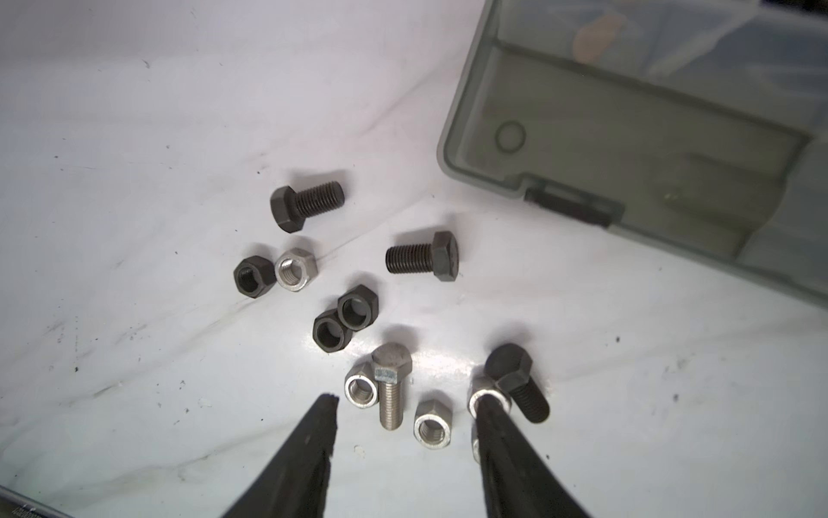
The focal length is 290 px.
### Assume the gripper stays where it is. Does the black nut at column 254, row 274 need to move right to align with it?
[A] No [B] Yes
[B] Yes

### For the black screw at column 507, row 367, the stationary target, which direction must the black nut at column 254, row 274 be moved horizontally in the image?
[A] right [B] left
[A] right

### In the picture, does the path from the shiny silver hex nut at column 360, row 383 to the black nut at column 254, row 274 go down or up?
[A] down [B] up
[B] up

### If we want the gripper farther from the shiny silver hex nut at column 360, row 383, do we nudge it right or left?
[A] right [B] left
[A] right

